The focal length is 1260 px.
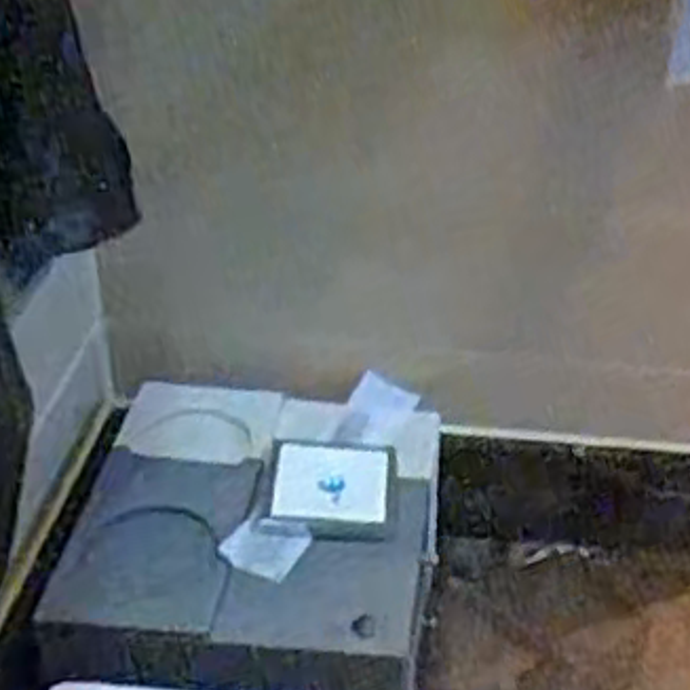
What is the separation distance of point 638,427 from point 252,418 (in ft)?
1.024

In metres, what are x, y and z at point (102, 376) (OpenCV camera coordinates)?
(-0.183, 0.025, 0.988)

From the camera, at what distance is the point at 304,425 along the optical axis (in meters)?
0.982

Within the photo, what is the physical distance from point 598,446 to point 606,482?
0.103 feet

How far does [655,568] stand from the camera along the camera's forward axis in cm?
102.2

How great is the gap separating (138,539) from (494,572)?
0.304 metres

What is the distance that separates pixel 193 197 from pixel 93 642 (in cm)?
27.5

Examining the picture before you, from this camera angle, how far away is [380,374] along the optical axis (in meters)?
0.998

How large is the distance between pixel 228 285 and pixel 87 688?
0.288 meters

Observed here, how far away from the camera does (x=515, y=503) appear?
102.9 cm

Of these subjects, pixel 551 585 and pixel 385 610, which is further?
pixel 551 585

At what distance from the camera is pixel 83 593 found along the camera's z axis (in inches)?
31.45

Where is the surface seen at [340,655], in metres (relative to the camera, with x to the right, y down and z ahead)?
(-0.002, 0.193, 0.779)

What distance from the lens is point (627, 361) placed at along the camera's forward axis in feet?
3.180

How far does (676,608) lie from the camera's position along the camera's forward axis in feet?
3.247

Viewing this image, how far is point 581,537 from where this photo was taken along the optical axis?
40.43 inches

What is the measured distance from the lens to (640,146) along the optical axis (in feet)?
2.739

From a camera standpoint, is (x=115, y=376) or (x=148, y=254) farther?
(x=115, y=376)

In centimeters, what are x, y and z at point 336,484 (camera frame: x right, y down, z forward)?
(-0.5, 9.9, 89.8)

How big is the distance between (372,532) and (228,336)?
18.7cm

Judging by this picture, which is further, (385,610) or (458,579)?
(458,579)
